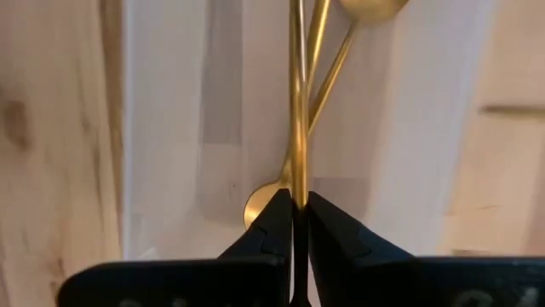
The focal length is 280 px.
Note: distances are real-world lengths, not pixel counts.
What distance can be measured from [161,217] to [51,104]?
102 mm

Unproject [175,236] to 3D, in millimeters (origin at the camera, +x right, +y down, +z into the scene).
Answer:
(-70, 57, 189)

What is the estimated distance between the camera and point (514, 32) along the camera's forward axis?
0.493 feet

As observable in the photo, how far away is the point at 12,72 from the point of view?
17.5 centimetres

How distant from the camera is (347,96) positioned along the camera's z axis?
163mm

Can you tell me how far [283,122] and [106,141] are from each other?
0.383 feet

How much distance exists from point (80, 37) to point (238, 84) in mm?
102

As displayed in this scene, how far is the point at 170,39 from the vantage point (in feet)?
0.539

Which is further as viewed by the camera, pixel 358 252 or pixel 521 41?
pixel 521 41

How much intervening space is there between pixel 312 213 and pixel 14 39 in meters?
0.214

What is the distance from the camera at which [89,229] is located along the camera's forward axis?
193mm

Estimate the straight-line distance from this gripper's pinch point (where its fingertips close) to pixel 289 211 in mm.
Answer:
27

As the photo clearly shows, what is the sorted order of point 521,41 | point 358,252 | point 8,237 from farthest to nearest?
point 8,237 → point 521,41 → point 358,252

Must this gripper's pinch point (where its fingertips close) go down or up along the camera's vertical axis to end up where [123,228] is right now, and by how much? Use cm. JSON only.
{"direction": "down", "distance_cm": 3.4}

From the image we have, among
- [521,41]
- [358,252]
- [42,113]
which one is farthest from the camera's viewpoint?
[42,113]

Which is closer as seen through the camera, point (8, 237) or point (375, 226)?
point (375, 226)

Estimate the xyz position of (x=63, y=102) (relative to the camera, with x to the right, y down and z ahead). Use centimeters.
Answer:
(-13.9, -3.3, 17.7)

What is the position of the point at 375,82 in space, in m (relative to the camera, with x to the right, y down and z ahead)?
(0.057, -0.041, 0.161)

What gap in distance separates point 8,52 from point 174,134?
11.7cm

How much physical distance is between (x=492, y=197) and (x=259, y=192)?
5.70 inches

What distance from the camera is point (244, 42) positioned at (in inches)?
6.35

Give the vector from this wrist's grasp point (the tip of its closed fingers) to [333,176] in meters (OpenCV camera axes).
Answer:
(0.024, -0.004, 0.064)

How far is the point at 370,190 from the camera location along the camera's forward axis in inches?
6.82

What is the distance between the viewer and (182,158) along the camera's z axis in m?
0.178

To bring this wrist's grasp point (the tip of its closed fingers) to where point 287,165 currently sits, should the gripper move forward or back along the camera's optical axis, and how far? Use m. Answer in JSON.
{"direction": "forward", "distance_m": 0.062}

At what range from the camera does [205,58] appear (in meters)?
0.165
